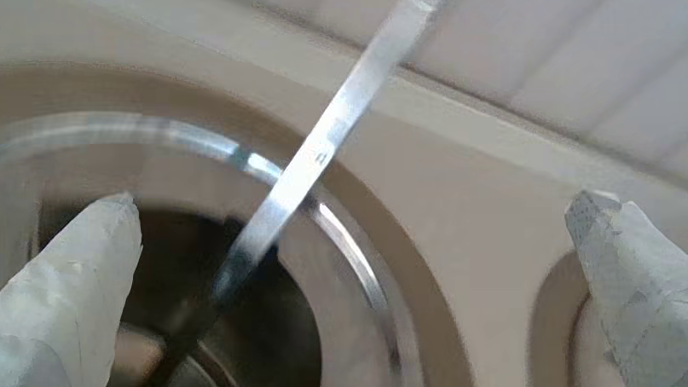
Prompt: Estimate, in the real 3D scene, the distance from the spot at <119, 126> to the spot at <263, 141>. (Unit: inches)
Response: Close to 3.2 in.

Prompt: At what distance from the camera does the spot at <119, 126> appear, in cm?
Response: 28.9 cm, roughly.

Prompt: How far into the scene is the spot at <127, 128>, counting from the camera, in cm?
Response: It's 29.1 cm away.

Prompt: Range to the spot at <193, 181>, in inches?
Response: About 11.6 in.

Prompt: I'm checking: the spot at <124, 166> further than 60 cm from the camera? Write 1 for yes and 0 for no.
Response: 0

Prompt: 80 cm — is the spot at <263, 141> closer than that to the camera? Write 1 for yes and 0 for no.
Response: 1

